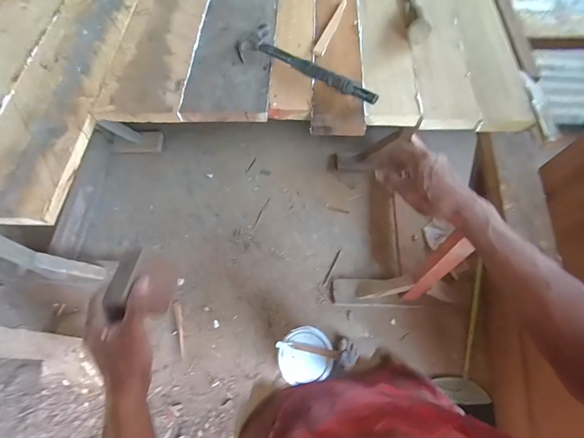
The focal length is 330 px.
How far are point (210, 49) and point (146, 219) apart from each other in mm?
1051

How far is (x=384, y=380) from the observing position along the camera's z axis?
0.564 metres

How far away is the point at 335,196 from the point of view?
5.361ft

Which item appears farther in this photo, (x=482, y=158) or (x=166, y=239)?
(x=166, y=239)

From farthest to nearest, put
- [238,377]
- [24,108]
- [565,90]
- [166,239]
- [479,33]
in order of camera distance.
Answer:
[565,90] > [166,239] > [238,377] > [479,33] > [24,108]

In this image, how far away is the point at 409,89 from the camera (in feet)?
2.242

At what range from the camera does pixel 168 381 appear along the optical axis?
1.258 meters

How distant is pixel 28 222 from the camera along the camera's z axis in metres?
0.590

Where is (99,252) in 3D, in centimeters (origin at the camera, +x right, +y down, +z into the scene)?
(-87.3, 15.1, 150.1)

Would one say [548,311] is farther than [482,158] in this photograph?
No

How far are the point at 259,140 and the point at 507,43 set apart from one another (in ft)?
3.853

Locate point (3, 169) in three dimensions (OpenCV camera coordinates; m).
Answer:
(-0.546, -0.094, 0.627)

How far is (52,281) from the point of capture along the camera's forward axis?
51.98 inches

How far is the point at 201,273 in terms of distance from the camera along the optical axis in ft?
4.773

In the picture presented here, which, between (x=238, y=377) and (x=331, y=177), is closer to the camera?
(x=238, y=377)

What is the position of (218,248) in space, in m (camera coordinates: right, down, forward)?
(-0.335, 0.134, 1.509)

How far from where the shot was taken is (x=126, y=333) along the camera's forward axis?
15.68 inches

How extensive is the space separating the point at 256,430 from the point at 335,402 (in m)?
0.173

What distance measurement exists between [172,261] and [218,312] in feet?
1.054

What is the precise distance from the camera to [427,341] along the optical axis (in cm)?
130.5

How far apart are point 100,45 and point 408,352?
1417 millimetres

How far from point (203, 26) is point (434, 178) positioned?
0.679 metres

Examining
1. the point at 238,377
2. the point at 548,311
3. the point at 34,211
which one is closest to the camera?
the point at 548,311
